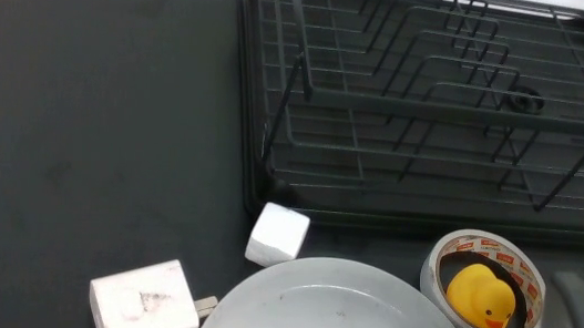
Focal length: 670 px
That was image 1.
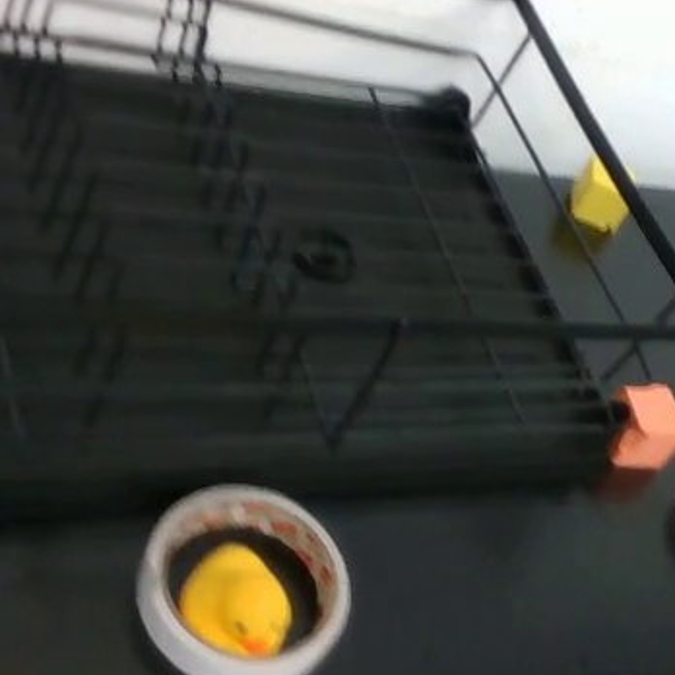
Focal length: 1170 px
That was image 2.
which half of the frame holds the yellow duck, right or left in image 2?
left

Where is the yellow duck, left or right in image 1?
right

